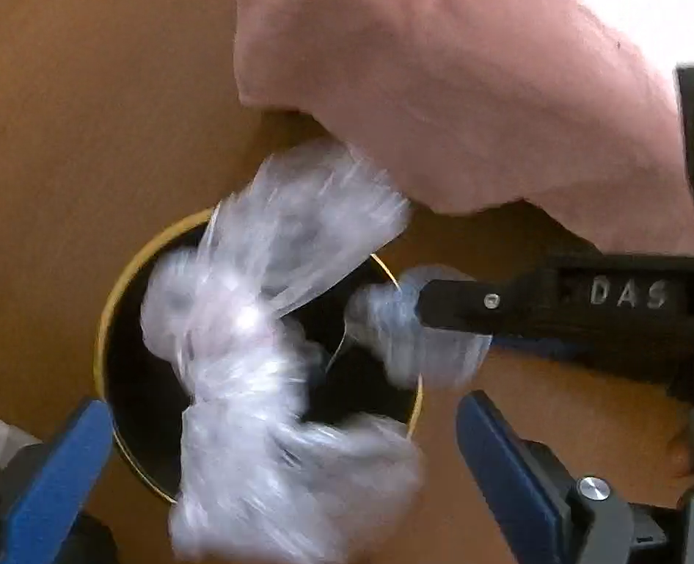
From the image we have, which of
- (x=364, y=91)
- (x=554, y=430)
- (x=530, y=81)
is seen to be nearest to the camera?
(x=530, y=81)

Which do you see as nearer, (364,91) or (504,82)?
(504,82)

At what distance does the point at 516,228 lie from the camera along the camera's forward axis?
66.2 centimetres

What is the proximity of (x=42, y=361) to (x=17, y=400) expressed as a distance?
67mm

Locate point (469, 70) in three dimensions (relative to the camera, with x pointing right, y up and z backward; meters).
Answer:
(0.092, 0.149, -0.288)

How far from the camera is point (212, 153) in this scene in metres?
0.595

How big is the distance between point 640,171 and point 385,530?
1.800 ft

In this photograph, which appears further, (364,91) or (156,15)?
(156,15)

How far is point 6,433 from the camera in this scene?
1.421ft

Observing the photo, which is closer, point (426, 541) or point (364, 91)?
point (364, 91)

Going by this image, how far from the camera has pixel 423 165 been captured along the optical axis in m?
0.392

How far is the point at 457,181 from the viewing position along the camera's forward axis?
0.390 meters

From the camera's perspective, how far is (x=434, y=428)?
621mm

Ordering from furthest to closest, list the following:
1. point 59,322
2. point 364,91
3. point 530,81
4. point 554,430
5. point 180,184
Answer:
point 554,430
point 180,184
point 59,322
point 364,91
point 530,81

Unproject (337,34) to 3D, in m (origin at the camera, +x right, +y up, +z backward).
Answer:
(-0.002, 0.190, -0.310)

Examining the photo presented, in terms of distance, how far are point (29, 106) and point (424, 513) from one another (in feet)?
2.807

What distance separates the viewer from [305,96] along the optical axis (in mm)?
393

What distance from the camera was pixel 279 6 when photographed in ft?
1.042

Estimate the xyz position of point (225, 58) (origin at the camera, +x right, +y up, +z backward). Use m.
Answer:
(-0.181, 0.353, -0.625)

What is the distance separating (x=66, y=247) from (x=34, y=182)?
0.370 feet

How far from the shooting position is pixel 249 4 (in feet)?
1.103

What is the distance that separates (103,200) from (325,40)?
1.278ft

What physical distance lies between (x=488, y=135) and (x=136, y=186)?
45.8 centimetres
